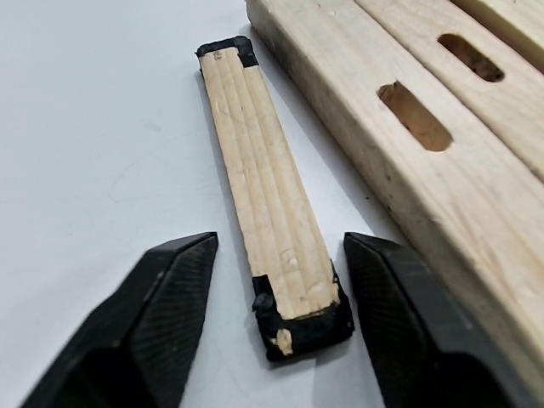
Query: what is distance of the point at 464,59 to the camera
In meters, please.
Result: Roughly 0.105 m.
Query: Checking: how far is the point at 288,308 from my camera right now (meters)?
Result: Roughly 0.077 m.
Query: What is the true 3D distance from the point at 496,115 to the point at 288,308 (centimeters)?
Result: Roughly 9.4 cm.
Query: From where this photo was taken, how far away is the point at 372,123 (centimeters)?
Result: Roughly 8.9 cm.
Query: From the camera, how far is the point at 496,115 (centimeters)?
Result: Roughly 8.6 cm.
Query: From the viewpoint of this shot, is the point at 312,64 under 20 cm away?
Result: Yep.
